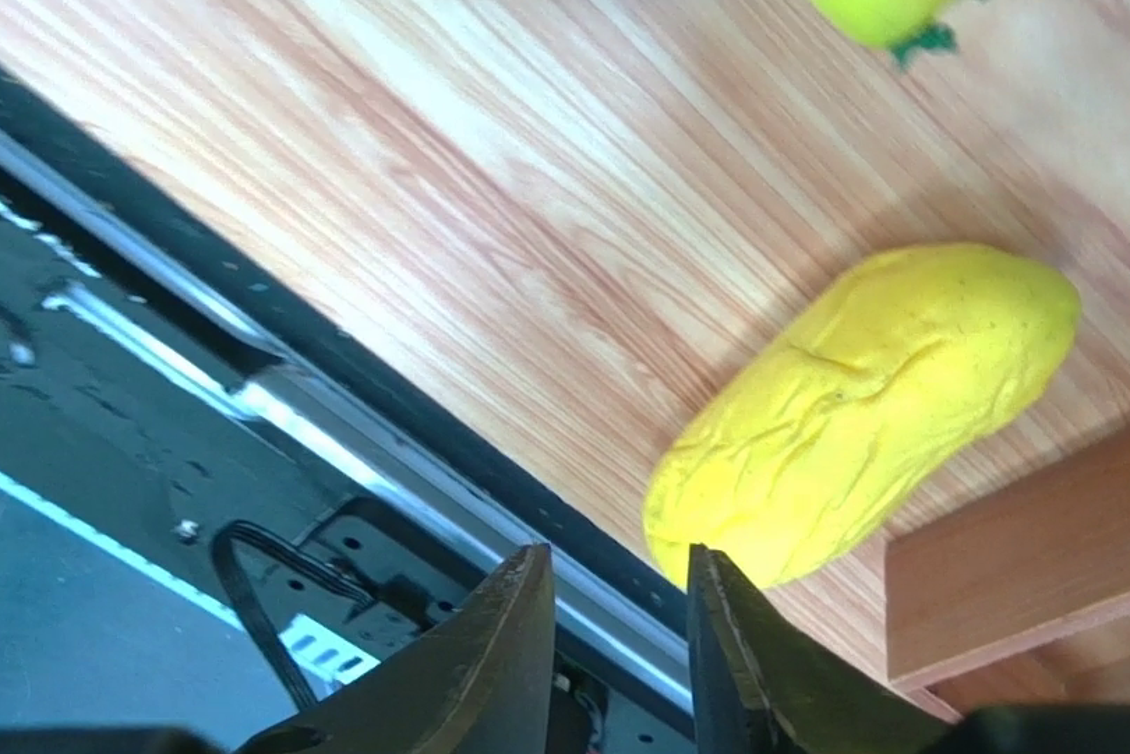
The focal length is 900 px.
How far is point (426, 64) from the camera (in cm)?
19.4
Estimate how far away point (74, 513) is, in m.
0.328
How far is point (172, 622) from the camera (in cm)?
37.2
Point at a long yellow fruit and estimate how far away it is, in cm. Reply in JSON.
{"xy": [920, 353], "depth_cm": 18.0}
